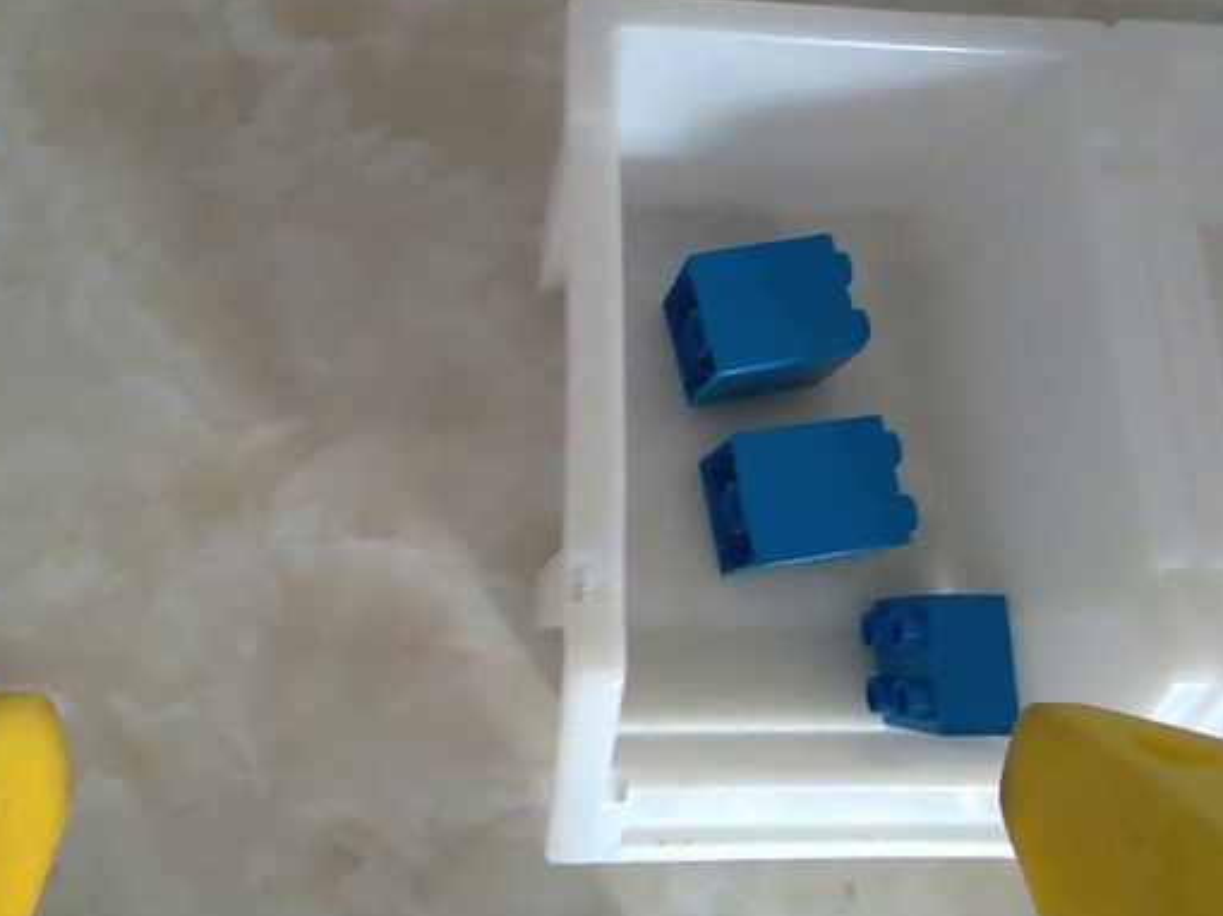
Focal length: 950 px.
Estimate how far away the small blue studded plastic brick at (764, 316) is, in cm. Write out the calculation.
Real span ≈ 4.7 cm
Edge pixels: (670, 334), (849, 301)
Span in the image = √((849 − 670)² + (334 − 301)²) = 182 px
Distance from the camera = focal length × real span / span in the image = 950 × 4.7 / 182 = 24.5 cm
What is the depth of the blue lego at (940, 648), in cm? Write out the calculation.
Real span ≈ 3.0 cm
Edge pixels: (940, 595), (940, 732)
Span in the image = 732 − 595 = 137 px
Distance from the camera = focal length × real span / span in the image = 950 × 3.0 / 137 = 20.8 cm
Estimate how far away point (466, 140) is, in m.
0.276
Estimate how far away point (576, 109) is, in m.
0.193
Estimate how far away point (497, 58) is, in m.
0.284
